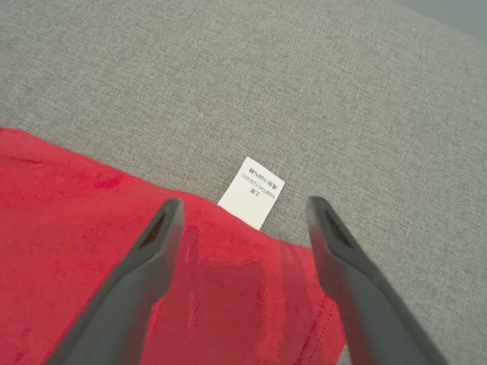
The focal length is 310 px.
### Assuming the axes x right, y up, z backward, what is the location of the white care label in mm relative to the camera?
(9, -10, -162)

